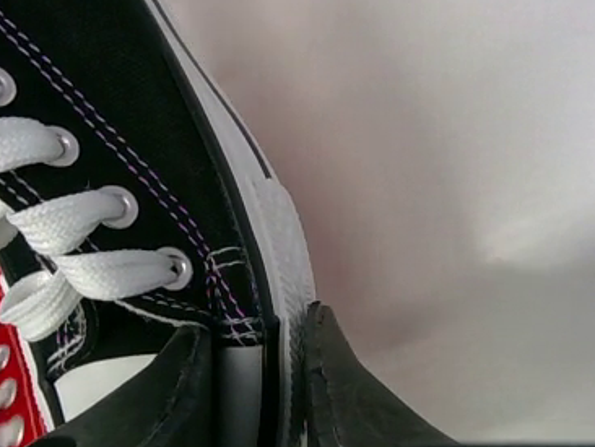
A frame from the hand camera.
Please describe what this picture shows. The picture shows a black canvas sneaker with white laces between the dark fingers of a gripper above a pale surface, with part of a red item visible at the left edge.
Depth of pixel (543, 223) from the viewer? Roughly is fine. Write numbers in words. Eighteen centimetres
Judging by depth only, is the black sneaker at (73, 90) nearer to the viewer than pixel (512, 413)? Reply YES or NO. YES
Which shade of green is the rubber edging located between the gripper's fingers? The edging is white, not green.
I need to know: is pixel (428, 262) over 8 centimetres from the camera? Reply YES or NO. YES
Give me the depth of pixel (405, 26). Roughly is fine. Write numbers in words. Twenty centimetres
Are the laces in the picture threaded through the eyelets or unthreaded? Threaded
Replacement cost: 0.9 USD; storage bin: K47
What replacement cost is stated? The stated replacement cost is 0.9 USD.
